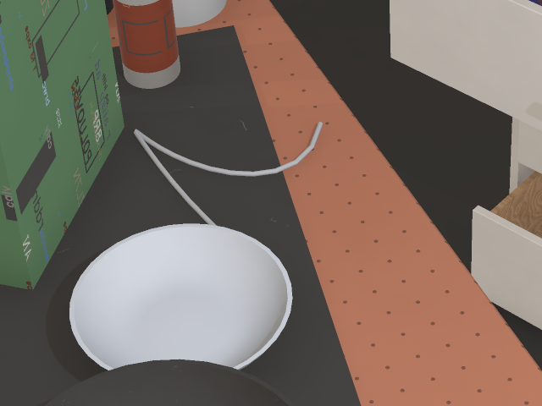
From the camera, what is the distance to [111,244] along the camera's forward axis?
1203 mm

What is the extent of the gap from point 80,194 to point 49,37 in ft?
0.458

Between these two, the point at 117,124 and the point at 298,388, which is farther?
the point at 117,124

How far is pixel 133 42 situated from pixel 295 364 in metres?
0.307

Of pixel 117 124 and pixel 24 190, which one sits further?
pixel 117 124

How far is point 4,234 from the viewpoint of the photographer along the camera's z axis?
1145mm

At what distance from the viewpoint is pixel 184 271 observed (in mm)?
1169

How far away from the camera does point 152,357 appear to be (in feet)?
3.673

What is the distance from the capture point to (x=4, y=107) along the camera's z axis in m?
1.085

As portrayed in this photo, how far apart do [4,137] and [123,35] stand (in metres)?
0.229

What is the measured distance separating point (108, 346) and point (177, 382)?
0.081m

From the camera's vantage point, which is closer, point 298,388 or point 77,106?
point 298,388

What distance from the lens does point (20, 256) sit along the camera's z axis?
115.5 cm

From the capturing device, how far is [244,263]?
1.159m

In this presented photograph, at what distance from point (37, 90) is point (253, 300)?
0.631 feet

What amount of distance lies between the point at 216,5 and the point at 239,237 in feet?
0.931

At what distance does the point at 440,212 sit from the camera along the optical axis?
2.521 metres

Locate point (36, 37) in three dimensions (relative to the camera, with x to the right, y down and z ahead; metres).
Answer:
(-0.147, -0.104, 1.114)

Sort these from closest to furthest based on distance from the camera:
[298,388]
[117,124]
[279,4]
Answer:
[298,388] → [117,124] → [279,4]

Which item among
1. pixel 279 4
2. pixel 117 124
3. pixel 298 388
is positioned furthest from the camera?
pixel 279 4

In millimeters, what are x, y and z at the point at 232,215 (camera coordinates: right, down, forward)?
(-26, 8, 1217)

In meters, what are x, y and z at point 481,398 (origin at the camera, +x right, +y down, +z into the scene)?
(0.128, 0.120, 1.085)

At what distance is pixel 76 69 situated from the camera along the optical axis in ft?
3.892
